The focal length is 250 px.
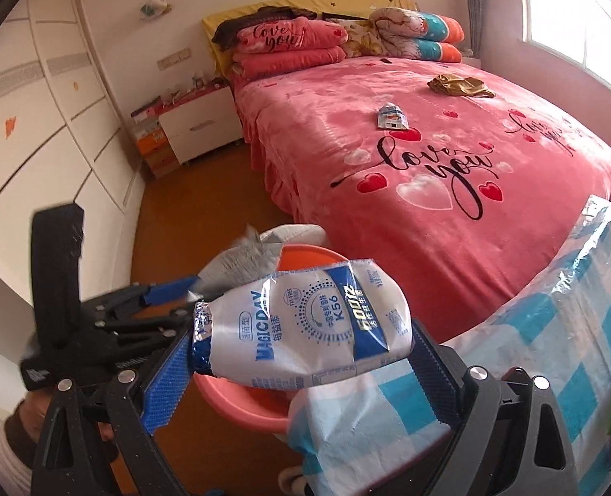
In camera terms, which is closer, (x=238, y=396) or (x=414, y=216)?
(x=238, y=396)

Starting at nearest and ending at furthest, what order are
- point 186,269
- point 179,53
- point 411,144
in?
point 411,144, point 186,269, point 179,53

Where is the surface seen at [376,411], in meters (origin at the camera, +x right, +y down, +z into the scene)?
(0.045, 0.104, 0.134)

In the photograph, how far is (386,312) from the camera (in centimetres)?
9.9

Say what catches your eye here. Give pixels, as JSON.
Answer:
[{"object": "table", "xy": [552, 350]}]

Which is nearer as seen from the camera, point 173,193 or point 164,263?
point 164,263

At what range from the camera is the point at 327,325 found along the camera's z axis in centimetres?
9.5

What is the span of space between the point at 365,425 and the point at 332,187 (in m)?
0.420

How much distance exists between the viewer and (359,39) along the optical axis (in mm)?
1293

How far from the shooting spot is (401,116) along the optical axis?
0.590 metres

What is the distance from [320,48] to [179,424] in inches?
75.67

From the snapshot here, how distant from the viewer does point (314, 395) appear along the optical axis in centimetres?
16.0

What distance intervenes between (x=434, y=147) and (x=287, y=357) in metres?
0.574

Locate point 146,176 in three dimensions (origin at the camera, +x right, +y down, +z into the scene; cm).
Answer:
(-122.1, -55.3, 163.0)

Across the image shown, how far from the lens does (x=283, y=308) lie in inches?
4.02

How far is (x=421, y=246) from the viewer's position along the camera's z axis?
1.036ft

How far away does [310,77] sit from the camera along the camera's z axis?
3.582 ft

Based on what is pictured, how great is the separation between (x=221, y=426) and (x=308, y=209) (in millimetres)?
691
